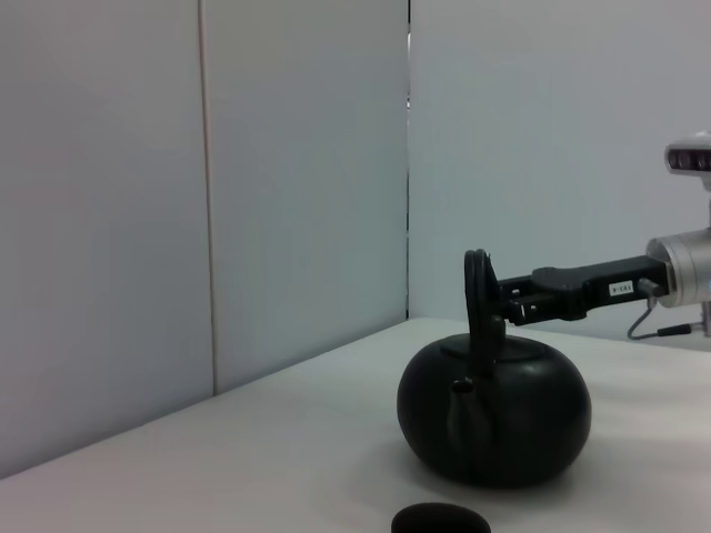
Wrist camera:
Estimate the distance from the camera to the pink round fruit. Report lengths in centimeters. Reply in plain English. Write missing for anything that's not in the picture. missing
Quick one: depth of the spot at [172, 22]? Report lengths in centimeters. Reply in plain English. It's 56.8 cm away.
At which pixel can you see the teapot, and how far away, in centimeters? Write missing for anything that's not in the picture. [494, 416], 41.5 cm
